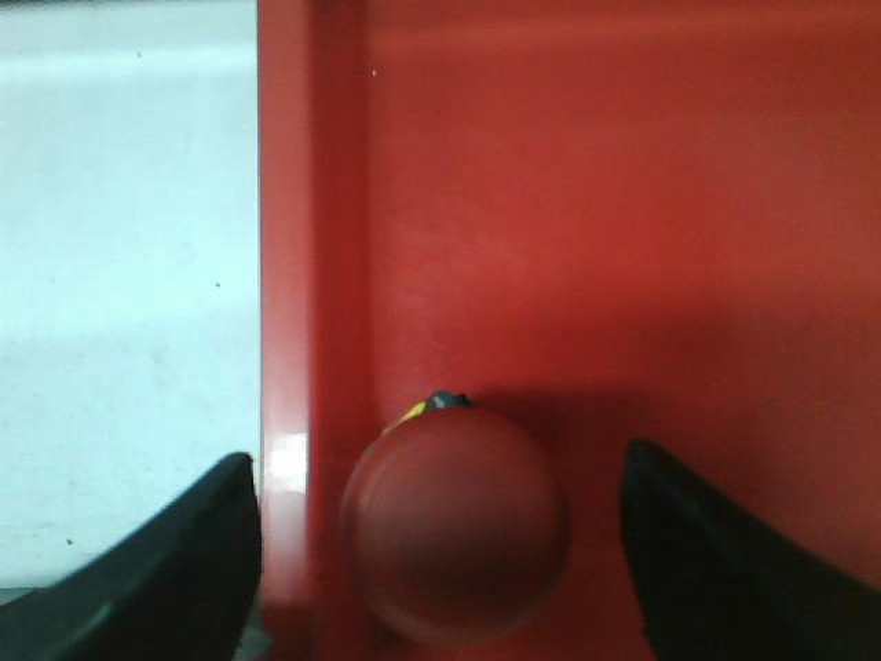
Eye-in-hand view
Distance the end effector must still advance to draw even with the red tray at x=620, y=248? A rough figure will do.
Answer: 9 cm.
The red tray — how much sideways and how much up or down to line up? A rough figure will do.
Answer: Right 5 cm, then up 2 cm.
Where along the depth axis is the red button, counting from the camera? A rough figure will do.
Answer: 11 cm.
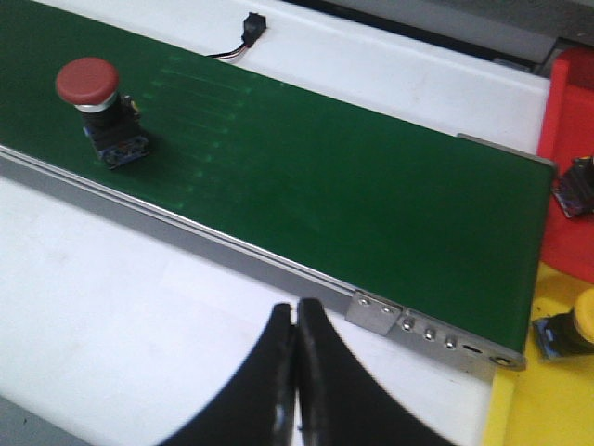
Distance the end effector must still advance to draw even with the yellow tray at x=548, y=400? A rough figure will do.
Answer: 17 cm.
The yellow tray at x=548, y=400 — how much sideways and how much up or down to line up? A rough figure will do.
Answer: Right 18 cm, then down 17 cm.
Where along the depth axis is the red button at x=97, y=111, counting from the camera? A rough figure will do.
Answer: 30 cm.
